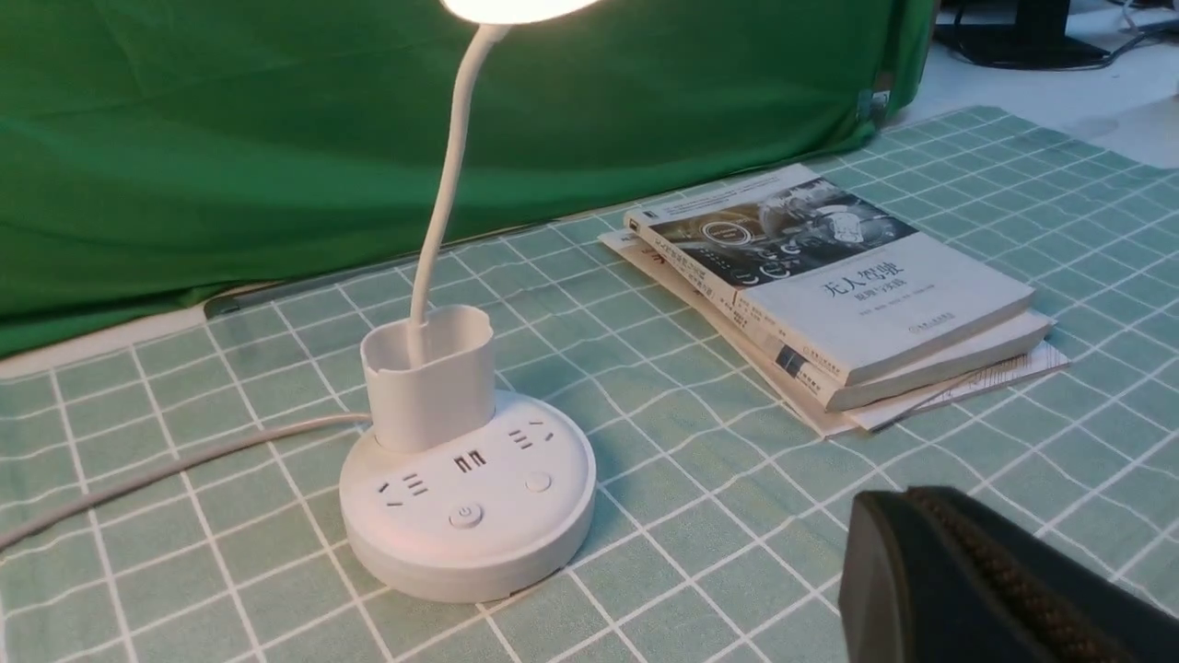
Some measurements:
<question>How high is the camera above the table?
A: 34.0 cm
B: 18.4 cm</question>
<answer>A</answer>
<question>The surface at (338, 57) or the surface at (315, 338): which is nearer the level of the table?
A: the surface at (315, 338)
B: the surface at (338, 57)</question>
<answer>A</answer>
